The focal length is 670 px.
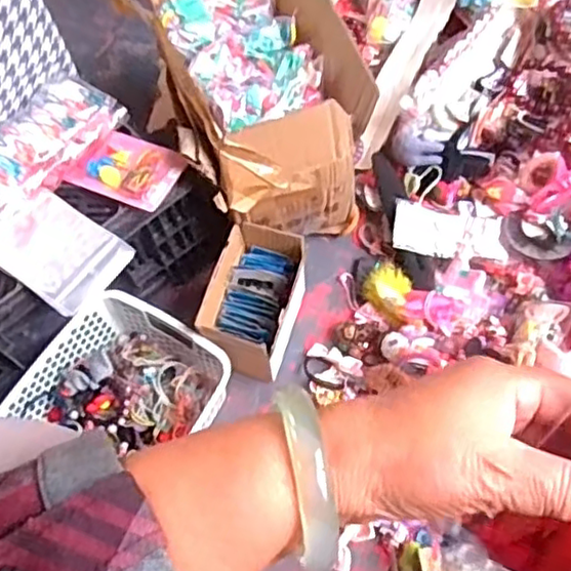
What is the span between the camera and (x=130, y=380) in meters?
0.782

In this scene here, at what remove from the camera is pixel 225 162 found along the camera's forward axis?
0.685 meters

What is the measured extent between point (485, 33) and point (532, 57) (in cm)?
7.8

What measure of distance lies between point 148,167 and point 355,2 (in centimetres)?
55.9

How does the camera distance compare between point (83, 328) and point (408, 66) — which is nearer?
point (83, 328)

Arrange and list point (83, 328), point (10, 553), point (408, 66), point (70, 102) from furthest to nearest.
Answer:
point (408, 66) > point (83, 328) > point (70, 102) > point (10, 553)

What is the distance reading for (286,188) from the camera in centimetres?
74.0

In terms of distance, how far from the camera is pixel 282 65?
770 millimetres

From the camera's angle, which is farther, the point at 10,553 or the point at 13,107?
the point at 13,107

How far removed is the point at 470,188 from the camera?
0.910 m

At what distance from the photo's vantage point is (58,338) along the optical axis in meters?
0.777

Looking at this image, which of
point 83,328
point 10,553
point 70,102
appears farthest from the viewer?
point 83,328

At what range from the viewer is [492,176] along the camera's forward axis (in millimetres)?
892

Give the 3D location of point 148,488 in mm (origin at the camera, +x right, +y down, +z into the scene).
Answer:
(-51, 75, 250)

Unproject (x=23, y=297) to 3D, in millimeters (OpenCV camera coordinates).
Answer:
(-272, 13, 707)

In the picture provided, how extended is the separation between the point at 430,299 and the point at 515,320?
108mm

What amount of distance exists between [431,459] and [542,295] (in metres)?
0.642

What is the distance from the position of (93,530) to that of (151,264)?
598mm

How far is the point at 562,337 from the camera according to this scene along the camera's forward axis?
747 millimetres

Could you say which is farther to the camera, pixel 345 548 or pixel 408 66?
pixel 408 66

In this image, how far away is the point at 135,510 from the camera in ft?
0.796

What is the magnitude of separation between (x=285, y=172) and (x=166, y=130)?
146 mm

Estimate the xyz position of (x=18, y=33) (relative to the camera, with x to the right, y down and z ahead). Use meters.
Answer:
(-0.262, -0.248, 0.676)
